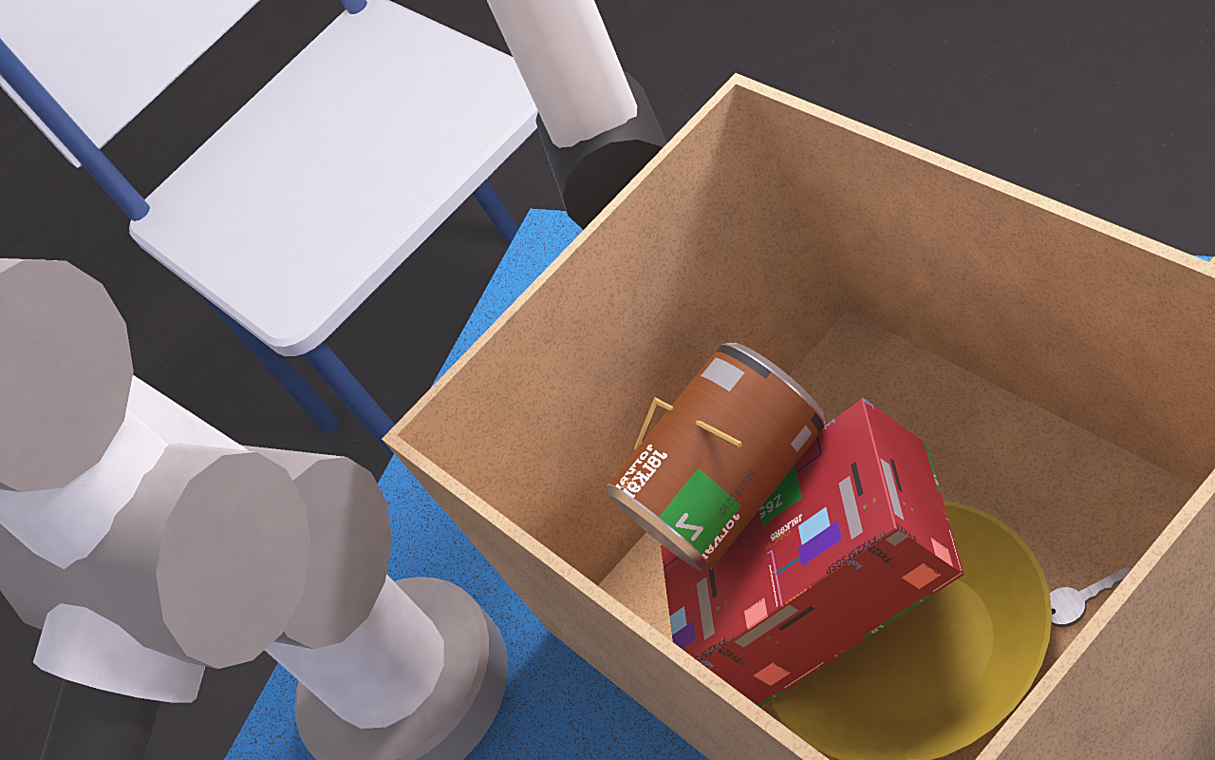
The distance from the camera to the box located at <819, 560> is 36.7 inches.
Seen from the camera, the hex key located at <698, 423> lies at a depth of 37.4 inches.
Point <870, 551> appears at a camera distance of 35.9 inches.
The distance of the can located at <709, 472> from the box located at <819, 560> is about 2.9 inches.
Of the can located at <709, 472> and point <1000, 386>, the lower depth value goes to the can located at <709, 472>.
Of point <189, 581> and point <514, 568>, the more remote from the camera is point <514, 568>.
The distance from the camera to point <819, 316> is 46.0 inches.
